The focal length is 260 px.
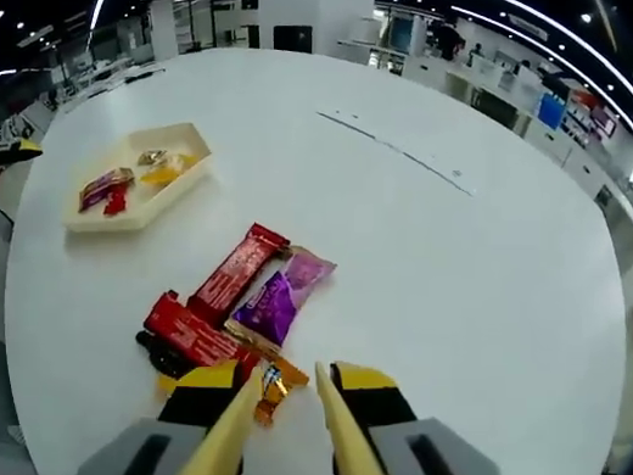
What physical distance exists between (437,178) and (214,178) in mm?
288

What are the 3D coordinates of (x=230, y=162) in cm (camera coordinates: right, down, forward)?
(-10.6, -9.6, 30.1)

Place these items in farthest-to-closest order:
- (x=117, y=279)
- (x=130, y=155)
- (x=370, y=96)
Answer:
(x=370, y=96)
(x=130, y=155)
(x=117, y=279)

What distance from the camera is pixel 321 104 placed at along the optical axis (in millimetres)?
465

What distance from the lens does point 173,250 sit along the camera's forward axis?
205mm

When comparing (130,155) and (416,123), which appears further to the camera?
(416,123)

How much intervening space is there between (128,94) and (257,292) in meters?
0.94

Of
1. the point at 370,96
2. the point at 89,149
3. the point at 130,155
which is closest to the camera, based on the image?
the point at 130,155

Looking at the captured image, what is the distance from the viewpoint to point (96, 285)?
0.17 m

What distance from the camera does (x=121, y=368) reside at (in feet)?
0.42

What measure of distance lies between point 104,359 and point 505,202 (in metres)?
0.51

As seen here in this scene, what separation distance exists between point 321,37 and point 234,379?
120.28 inches

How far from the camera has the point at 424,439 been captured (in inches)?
1.96

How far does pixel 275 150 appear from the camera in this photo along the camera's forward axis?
326 millimetres

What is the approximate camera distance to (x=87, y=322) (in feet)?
0.47

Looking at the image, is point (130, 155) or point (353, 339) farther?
point (130, 155)

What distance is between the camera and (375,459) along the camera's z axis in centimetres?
4.5

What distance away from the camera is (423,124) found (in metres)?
0.45

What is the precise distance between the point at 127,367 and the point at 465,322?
26.9 cm

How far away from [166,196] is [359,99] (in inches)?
18.51

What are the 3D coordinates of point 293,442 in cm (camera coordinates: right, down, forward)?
(-1.0, 12.3, 11.8)

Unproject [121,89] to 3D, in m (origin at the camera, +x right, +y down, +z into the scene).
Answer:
(-0.804, -0.660, 0.719)

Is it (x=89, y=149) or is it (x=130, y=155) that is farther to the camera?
(x=89, y=149)
